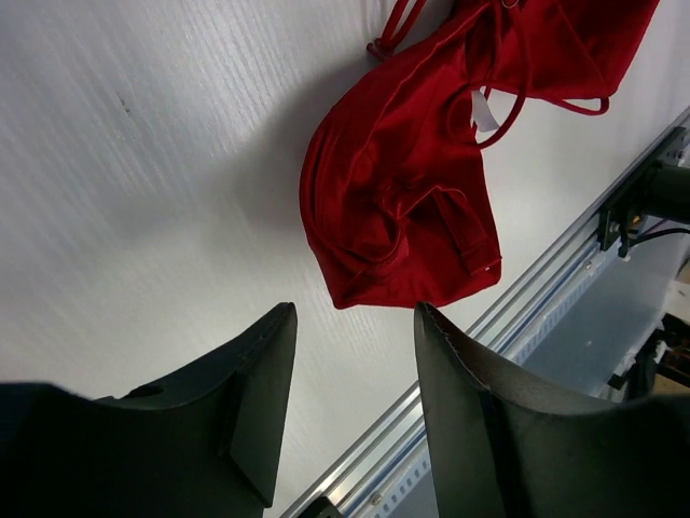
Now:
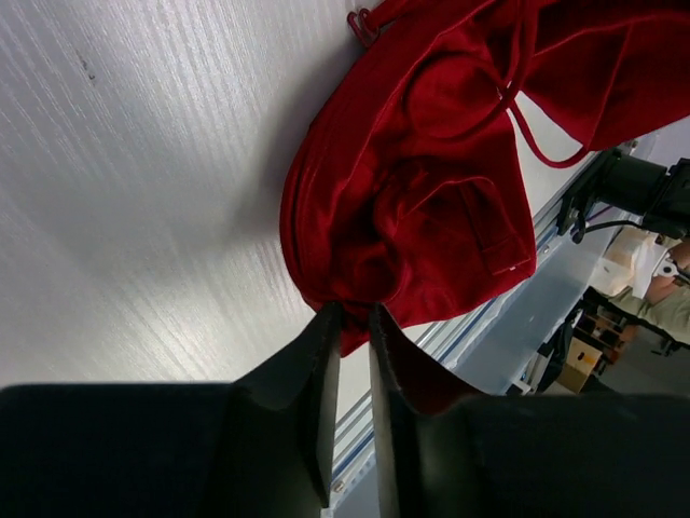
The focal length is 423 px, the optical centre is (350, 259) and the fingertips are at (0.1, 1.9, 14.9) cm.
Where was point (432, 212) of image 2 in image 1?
[415, 219]
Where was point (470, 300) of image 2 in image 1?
[451, 293]
